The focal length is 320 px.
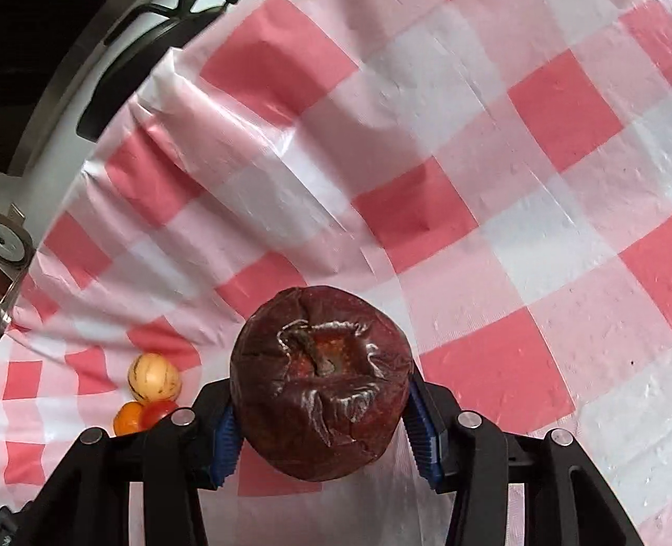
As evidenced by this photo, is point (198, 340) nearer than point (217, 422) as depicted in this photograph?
No

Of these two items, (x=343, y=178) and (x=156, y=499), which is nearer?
(x=156, y=499)

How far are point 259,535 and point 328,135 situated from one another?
20.2 cm

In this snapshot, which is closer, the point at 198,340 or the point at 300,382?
the point at 300,382

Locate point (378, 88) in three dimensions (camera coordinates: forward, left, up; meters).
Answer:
(0.129, -0.020, 0.084)

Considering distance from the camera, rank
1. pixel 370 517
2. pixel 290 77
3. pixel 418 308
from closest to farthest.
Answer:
pixel 370 517
pixel 290 77
pixel 418 308

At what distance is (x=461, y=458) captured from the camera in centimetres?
6.5

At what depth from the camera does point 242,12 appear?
0.11m

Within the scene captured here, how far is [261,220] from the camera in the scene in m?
0.17

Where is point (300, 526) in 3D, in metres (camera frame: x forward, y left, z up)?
(0.113, 0.015, -0.116)

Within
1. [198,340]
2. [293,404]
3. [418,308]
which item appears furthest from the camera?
[198,340]

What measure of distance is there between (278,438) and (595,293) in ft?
0.46

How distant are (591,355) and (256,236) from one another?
0.18m

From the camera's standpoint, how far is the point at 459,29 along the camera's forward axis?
0.361 ft

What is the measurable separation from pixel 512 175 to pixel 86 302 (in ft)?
1.06

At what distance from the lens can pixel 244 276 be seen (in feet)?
0.68

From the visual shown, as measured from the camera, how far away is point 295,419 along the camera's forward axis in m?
0.07

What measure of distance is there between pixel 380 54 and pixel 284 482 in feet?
0.68

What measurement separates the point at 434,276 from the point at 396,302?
0.084ft

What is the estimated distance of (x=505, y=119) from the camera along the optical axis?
13.8 cm

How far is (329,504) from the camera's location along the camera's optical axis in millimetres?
116

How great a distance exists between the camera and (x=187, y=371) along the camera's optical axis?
242 mm

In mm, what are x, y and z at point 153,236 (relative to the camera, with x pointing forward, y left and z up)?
(178, 114, 23)
